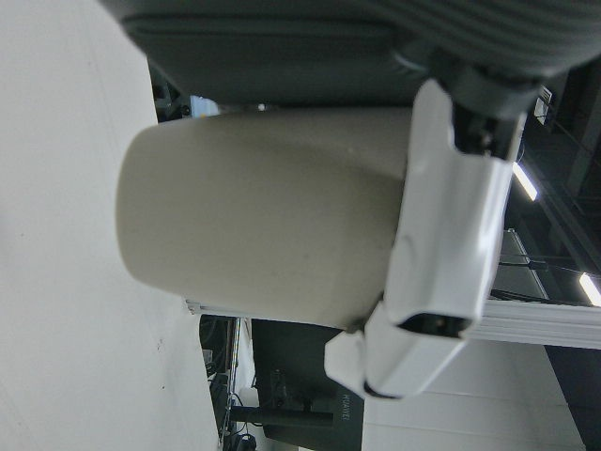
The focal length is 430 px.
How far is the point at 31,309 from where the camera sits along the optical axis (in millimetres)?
405

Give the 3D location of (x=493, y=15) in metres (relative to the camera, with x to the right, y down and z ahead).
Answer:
(0.027, -0.029, 0.060)

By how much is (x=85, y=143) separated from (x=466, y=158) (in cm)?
47.9

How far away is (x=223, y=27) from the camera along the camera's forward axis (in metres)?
0.082

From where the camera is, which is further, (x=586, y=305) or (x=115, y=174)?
(x=586, y=305)

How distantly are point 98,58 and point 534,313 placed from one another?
27.24 inches

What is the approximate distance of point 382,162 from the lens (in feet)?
0.352

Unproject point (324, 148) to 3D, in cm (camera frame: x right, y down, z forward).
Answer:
(0.6, -1.9, 11.1)

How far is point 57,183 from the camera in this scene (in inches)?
16.96

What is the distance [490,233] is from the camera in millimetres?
81

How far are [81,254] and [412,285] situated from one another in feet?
1.543

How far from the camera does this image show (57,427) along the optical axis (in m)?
0.449

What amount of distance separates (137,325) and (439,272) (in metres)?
0.598

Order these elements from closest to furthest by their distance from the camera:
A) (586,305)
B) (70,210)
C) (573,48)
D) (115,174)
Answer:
(573,48)
(70,210)
(115,174)
(586,305)

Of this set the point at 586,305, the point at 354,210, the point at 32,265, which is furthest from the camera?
the point at 586,305

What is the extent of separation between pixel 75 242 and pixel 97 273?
57 millimetres

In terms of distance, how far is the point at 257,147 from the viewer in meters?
0.114

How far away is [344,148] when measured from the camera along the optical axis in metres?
0.110

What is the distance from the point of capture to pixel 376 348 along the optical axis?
101mm

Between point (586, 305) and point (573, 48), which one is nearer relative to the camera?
point (573, 48)

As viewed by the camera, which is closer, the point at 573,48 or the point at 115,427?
the point at 573,48

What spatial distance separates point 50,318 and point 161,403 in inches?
13.10

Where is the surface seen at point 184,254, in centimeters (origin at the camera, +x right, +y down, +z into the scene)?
(-3.2, 0.8, 11.8)
